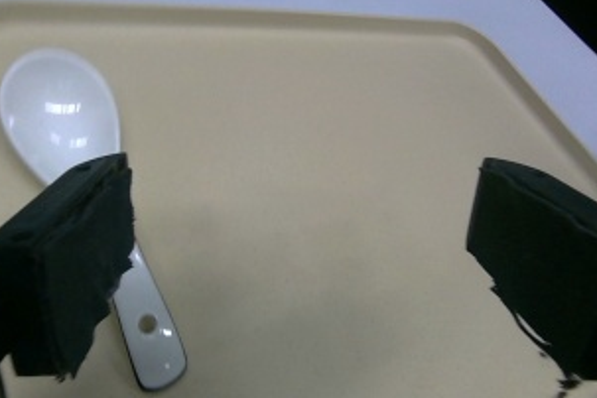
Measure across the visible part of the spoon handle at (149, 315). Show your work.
Real size ~ 1.5 cm
Edges: (123, 324), (166, 310)
Size in pixels = sqrt((166 - 123)**2 + (324 - 310)**2) = 45 px
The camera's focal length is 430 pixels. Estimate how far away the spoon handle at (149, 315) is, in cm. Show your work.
Depth = focal length * real size / size in pixels = 430 * 1.5 / 45 = 14.3 cm
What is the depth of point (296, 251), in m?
0.191
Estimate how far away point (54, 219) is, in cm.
6.8
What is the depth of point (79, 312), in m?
0.071
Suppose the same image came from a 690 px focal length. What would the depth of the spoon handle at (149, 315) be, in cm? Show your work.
Depth = focal length * real size / size in pixels = 690 * 1.5 / 45 = 23.0 cm
